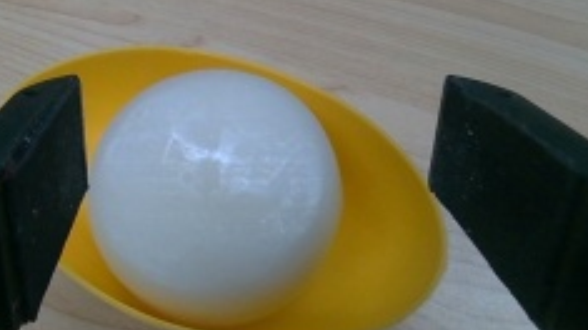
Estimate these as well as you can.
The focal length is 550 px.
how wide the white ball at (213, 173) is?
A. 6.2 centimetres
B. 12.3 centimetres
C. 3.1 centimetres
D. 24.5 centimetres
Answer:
A.
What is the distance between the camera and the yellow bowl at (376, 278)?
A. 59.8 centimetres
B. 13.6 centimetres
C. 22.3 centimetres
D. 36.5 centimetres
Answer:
B.
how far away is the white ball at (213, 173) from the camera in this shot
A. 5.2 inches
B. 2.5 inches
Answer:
A.
